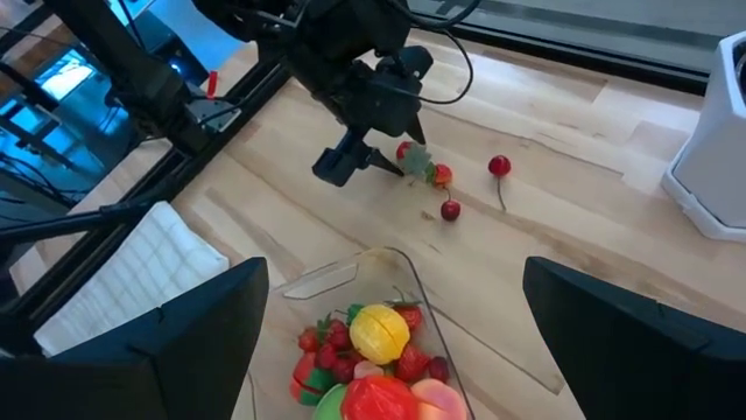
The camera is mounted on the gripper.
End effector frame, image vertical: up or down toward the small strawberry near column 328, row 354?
down
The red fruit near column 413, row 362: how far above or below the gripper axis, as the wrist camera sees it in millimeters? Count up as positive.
-195
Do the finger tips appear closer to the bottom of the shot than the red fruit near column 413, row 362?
no
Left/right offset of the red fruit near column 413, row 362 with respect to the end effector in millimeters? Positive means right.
+27
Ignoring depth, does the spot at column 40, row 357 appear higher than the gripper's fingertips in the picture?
no
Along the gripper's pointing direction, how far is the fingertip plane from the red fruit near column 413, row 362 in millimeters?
176
